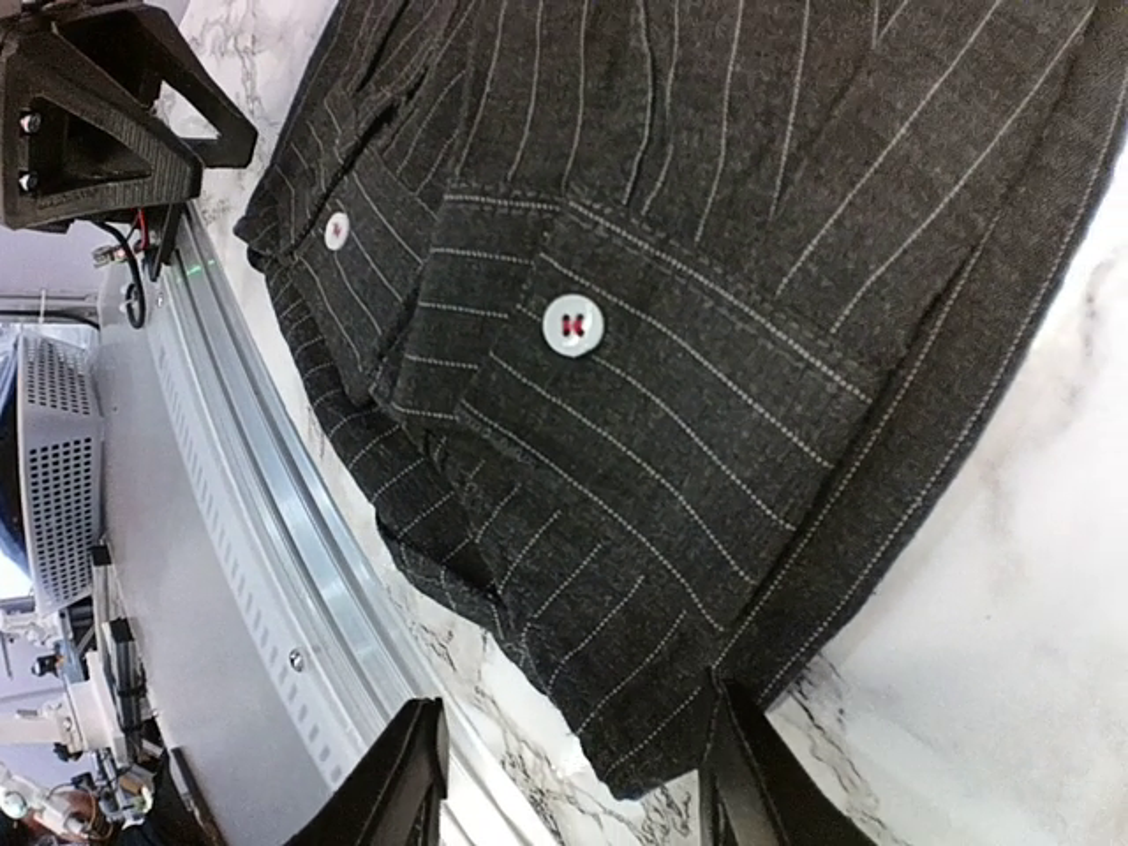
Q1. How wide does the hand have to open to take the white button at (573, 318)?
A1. approx. 11 mm

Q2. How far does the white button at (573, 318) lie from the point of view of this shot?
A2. approx. 110 mm

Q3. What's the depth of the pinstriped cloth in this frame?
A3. approx. 83 mm

